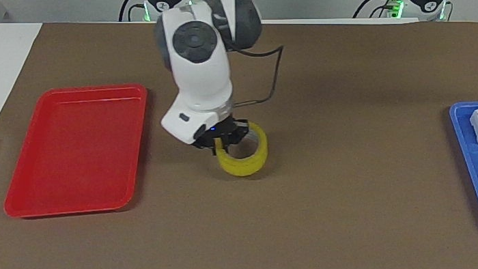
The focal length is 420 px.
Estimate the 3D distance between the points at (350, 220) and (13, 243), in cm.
69.3
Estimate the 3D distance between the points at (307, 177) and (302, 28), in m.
0.487
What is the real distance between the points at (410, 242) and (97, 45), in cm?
96.9
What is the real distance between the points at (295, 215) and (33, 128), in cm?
65.0
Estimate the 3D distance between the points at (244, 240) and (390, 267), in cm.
30.1
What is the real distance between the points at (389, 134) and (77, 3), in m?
1.636
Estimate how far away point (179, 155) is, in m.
0.981
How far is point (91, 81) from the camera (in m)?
1.102
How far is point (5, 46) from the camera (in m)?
1.171
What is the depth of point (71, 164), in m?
0.957
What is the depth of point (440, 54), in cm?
117.3
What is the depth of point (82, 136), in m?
1.002
